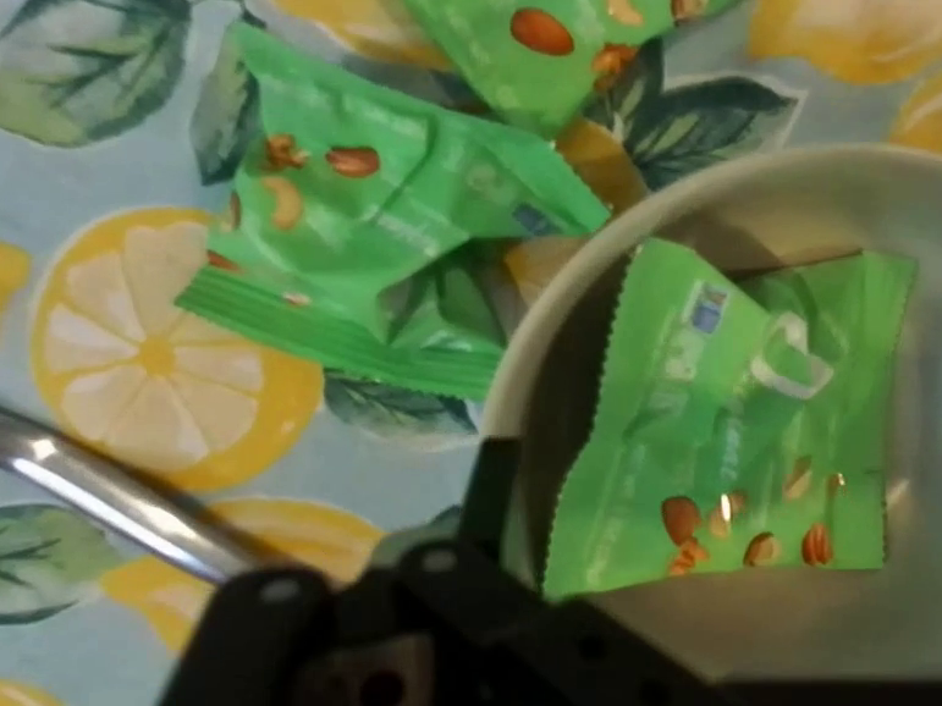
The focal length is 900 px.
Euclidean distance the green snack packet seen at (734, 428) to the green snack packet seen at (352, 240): 9.7 centimeters
